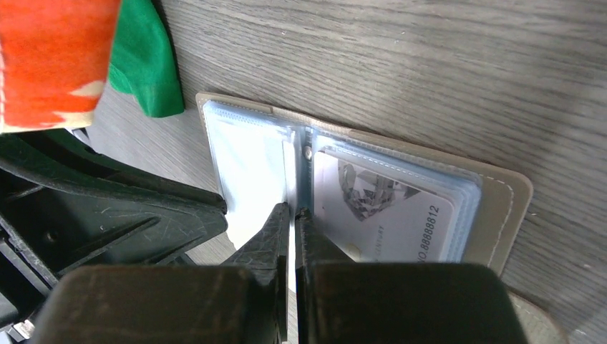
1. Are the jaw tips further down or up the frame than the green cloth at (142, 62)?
down
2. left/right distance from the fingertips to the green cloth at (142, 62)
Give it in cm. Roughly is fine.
left: 10cm
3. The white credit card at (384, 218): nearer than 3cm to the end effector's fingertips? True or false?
false
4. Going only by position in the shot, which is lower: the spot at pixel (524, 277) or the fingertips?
the spot at pixel (524, 277)
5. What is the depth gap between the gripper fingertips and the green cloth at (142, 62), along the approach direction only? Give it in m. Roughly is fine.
roughly 0.10m
